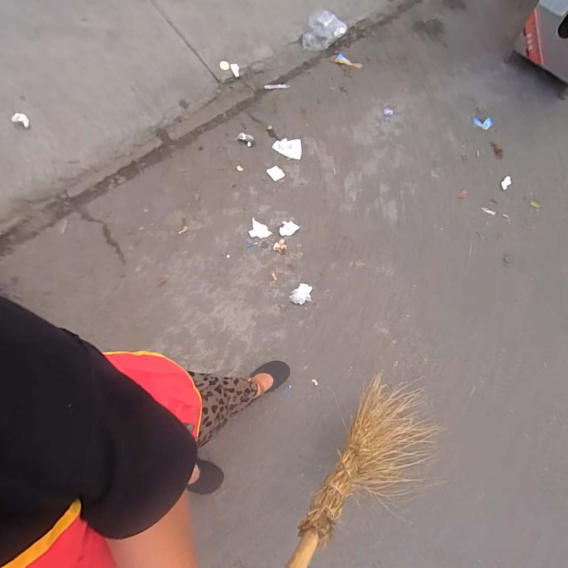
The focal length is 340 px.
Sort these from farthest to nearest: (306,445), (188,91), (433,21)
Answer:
(433,21) > (188,91) > (306,445)

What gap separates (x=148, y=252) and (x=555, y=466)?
165.6 centimetres

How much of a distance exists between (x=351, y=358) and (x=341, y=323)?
0.137 metres

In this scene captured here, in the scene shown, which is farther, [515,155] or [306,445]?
[515,155]

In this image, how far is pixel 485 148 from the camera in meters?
1.553

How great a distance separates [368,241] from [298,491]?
96.8cm

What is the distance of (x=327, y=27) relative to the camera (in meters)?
1.799

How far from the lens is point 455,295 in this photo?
127.9cm

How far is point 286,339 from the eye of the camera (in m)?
1.248

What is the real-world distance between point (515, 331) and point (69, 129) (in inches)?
81.00

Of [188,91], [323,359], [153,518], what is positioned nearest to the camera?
[153,518]

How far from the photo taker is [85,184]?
1.564 meters

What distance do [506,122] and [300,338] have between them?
147.3cm

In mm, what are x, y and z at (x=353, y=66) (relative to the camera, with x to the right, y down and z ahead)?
(372, -1155, 1799)

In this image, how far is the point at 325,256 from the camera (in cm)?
141.7

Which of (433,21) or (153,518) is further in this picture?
(433,21)

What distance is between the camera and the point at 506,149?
60.70 inches

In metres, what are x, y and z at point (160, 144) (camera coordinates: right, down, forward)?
(-0.583, -0.663, 1.657)

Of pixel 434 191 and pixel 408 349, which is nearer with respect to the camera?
pixel 408 349

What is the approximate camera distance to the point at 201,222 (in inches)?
58.36

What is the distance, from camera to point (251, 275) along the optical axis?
1354 mm

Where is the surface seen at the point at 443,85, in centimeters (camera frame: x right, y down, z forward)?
(80.6, -100.1, 167.9)

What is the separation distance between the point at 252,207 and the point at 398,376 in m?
0.939
